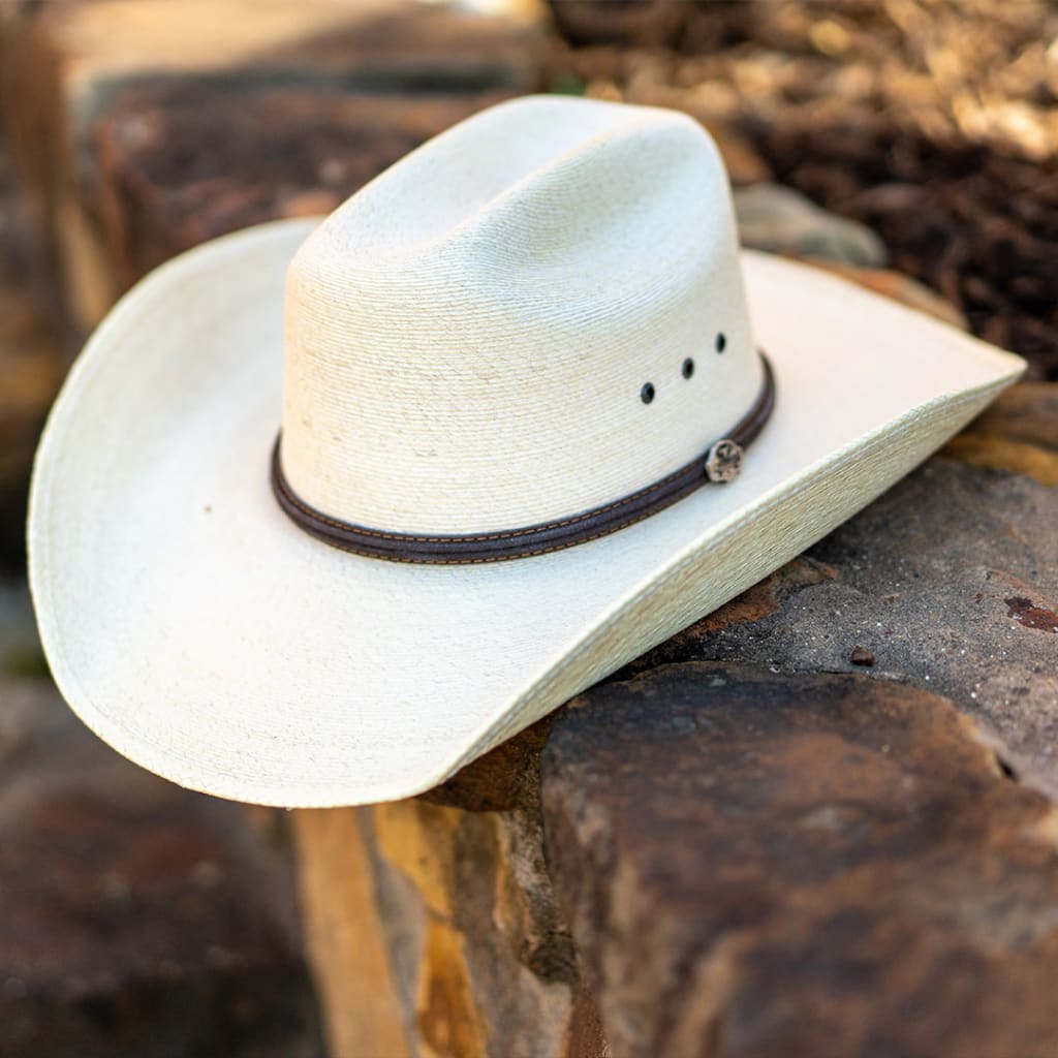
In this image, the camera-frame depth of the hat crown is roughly 58 cm.
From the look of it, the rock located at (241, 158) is 104 cm from the camera.
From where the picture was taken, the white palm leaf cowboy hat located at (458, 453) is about 59 cm away.
